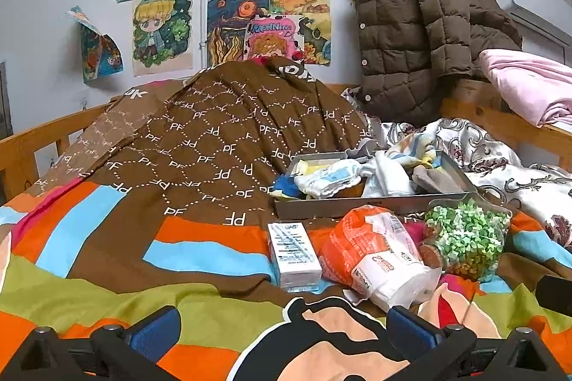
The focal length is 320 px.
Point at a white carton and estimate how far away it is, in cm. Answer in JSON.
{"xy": [295, 255], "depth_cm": 41.0}
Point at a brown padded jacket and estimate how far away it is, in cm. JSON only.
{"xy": [421, 32], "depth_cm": 81.5}
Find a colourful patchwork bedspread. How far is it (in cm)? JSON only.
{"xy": [109, 279], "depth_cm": 31.1}
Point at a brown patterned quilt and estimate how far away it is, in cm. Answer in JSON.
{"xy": [229, 142], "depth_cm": 71.7}
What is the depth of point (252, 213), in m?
0.520
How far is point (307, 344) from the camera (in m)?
0.275
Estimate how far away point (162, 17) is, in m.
1.044
